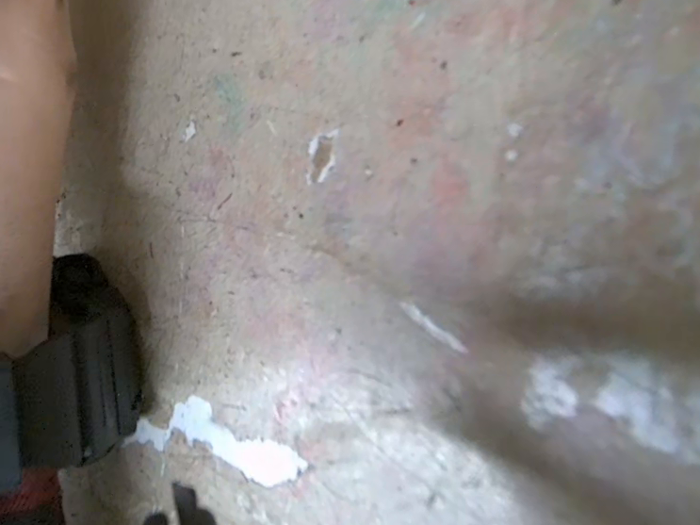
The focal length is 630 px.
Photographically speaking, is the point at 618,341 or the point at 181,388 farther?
the point at 181,388

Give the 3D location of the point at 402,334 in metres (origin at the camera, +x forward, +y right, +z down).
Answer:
(0.125, 0.008, 0.012)

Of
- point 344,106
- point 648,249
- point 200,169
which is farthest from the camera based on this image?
point 200,169

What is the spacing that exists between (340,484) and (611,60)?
86 mm

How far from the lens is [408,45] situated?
0.117 m

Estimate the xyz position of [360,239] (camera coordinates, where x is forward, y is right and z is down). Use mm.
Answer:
(127, 1, -4)

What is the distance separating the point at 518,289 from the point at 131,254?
9.9 cm

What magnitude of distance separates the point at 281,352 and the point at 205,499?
0.150ft

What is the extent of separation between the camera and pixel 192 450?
0.160m

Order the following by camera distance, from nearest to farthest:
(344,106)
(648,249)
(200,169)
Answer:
(648,249) → (344,106) → (200,169)

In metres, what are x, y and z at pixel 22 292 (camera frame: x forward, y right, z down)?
(0.140, -0.078, 0.008)

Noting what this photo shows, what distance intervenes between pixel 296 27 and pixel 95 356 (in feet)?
0.286

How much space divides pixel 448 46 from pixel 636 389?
5.5 cm

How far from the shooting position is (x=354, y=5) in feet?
0.397

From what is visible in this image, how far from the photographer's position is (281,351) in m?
0.141

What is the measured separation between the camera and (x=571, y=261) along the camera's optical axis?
0.109 metres

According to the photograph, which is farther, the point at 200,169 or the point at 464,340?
the point at 200,169

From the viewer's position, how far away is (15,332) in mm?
139

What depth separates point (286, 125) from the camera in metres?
0.133

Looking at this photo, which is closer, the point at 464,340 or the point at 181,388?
the point at 464,340

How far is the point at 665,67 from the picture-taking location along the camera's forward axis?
0.099 m

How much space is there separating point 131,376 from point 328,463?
58 millimetres

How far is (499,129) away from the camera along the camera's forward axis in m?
0.111
